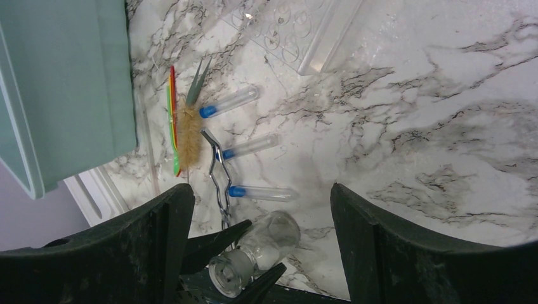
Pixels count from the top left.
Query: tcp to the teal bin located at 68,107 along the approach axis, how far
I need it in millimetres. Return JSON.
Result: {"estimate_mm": 174}
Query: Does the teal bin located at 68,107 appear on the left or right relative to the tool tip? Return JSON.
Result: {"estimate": "left"}
